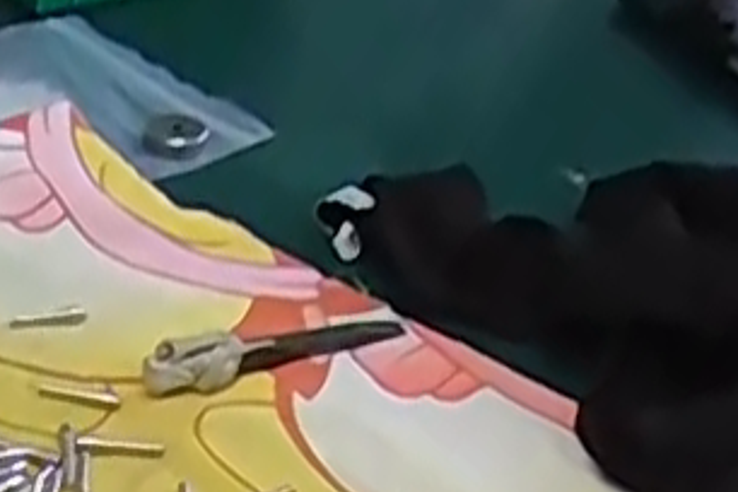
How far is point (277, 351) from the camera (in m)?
0.492
